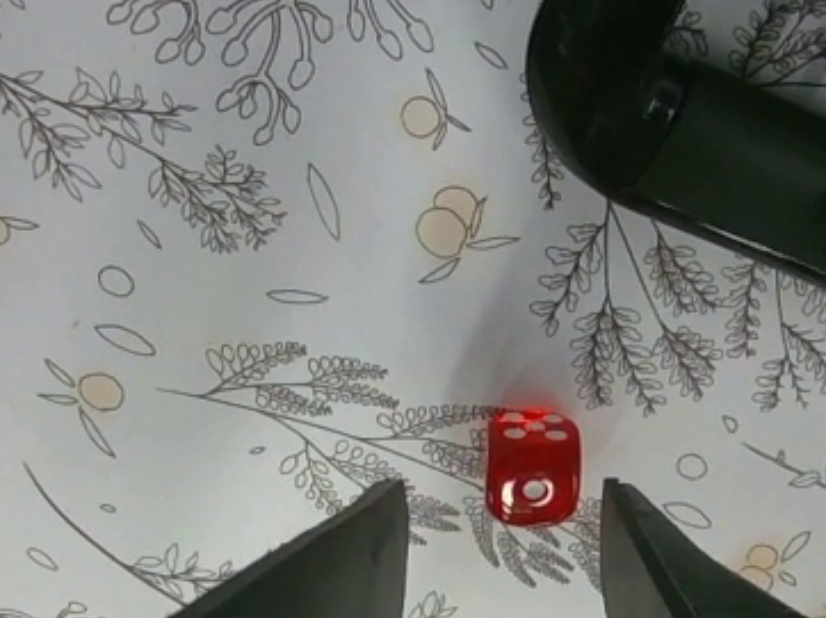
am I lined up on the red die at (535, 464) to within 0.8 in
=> Yes
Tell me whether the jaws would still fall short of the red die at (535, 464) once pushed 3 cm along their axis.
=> No
